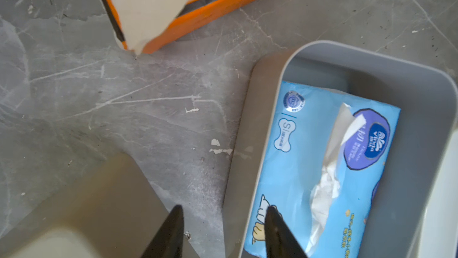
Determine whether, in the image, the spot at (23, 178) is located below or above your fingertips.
The spot at (23, 178) appears above the fingertips in the image.
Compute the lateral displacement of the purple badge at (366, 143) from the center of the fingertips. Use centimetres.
Should be 11.1 cm to the right.
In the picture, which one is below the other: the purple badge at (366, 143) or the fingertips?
The fingertips appear below the purple badge at (366, 143) in the picture.
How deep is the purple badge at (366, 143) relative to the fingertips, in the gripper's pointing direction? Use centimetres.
That'd be 6.4 cm.
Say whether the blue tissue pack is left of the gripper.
No
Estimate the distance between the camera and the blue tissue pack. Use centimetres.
Depth: 15.1 cm.
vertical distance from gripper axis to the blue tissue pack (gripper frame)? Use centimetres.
Estimate: 1.4 cm up.
